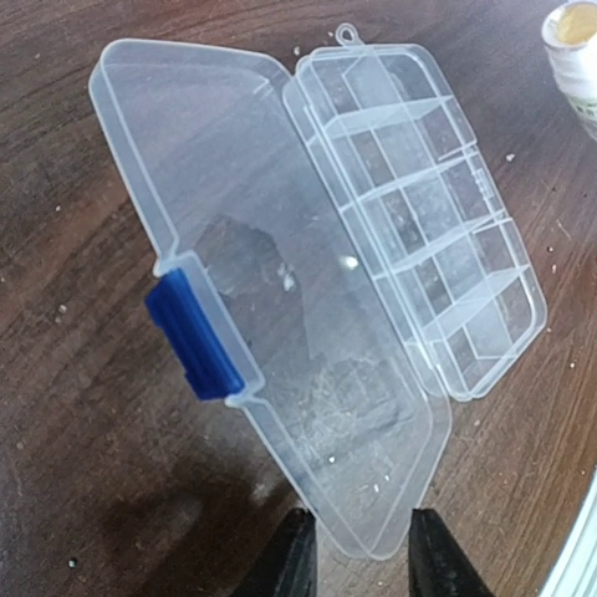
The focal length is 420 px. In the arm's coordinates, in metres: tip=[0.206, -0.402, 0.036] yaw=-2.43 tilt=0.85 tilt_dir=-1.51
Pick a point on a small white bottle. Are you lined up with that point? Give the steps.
Small white bottle: pixel (595, 61)
Going straight down, the gripper lands at: (313, 505)
Offset right in the image ≈ 0.039 m
Offset up in the image ≈ 0.121 m
Image right, in the arm's axes = (cos(yaw), sin(yaw)) = (cos(-2.43), sin(-2.43)) = (-0.757, -0.653)
Image up, in the arm's axes = (-sin(yaw), cos(yaw)) = (0.653, -0.757)
Move = offset right × image right + offset up × image up = 0.039 × (-0.757, -0.653) + 0.121 × (0.653, -0.757) = (0.049, -0.117) m
New position = tip + move = (0.206, -0.402) + (0.049, -0.117) = (0.255, -0.519) m
Distance to move = √(0.049² + (-0.117)²) = 0.127 m
Lined up (within 0.02 m)? 0.127 ≥ 0.02, so no
